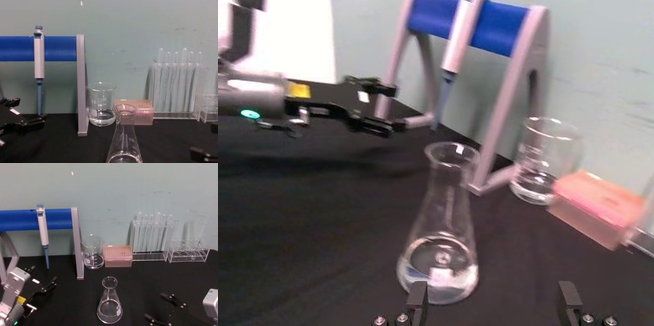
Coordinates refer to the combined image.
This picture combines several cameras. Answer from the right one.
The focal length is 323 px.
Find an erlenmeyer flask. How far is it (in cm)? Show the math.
Position in the image: (440, 230)
Endpoints: (437, 142), (437, 304)
Apparent size = 304 − 142 = 162 px
Physical size ≈ 15.7 cm
Distance = focal length × physical size ÷ apparent size = 323 × 15.7 ÷ 162 = 31.3 cm
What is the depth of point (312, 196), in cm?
43.3
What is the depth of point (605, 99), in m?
0.483
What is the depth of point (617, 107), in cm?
47.3
